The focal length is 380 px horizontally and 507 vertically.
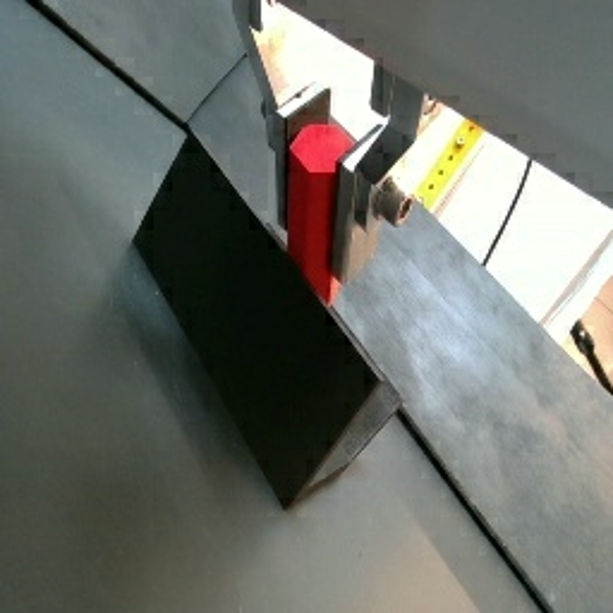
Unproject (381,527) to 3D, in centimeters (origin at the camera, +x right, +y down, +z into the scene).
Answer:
(3.9, 7.8, 17.6)

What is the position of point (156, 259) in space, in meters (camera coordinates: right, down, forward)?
(-0.065, -0.017, 0.171)

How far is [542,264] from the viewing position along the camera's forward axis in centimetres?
48.4

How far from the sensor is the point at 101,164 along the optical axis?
0.214m

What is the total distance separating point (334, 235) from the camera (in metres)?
0.131

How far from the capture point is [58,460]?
0.082 metres

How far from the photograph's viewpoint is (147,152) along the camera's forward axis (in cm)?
30.2

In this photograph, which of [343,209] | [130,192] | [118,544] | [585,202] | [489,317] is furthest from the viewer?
[585,202]

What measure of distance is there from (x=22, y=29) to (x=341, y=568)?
0.335 metres

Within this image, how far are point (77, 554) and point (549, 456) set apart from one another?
382 mm

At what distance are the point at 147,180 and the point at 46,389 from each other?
0.604 feet

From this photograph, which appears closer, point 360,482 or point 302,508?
point 302,508

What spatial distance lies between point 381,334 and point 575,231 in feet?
0.992

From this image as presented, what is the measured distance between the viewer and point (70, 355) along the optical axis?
105 mm

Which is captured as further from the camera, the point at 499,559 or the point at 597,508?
the point at 597,508

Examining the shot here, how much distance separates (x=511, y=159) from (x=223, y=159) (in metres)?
0.393

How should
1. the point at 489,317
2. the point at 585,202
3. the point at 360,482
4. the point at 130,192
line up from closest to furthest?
the point at 360,482 → the point at 130,192 → the point at 489,317 → the point at 585,202

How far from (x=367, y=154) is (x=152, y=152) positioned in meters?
0.254

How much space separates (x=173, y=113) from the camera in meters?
0.472

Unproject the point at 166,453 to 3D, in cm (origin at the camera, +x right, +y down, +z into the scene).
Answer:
(-3.8, 3.1, 10.8)

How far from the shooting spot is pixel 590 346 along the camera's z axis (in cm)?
64.2

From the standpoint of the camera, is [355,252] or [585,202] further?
[585,202]

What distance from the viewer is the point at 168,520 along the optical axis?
0.094m
